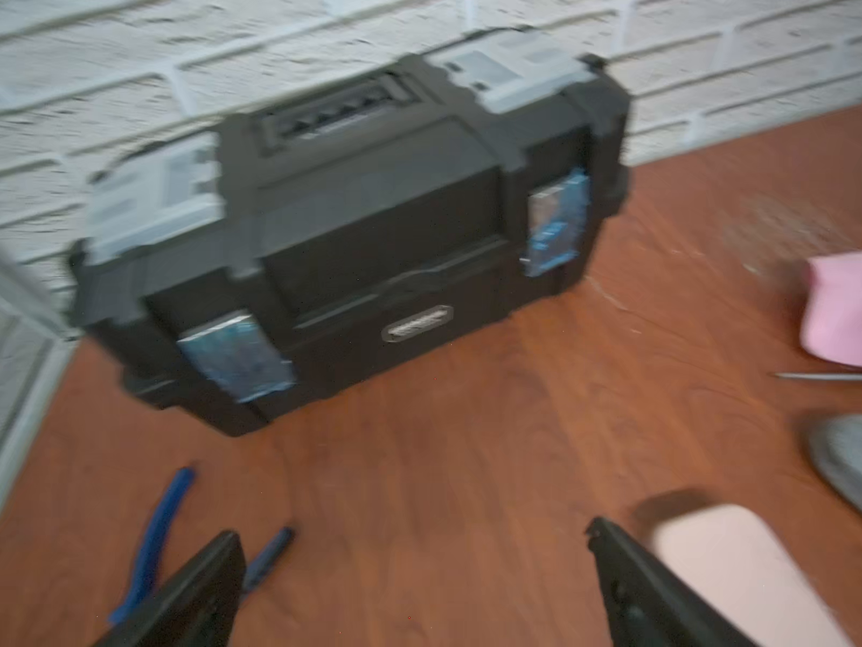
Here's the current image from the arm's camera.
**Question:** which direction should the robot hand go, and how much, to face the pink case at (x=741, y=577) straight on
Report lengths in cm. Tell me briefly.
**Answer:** Go 19.2 centimeters to the right and 13.7 centimeters down.

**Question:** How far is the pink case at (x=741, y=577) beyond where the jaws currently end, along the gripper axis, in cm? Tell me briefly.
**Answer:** That'd be 6.8 centimeters.

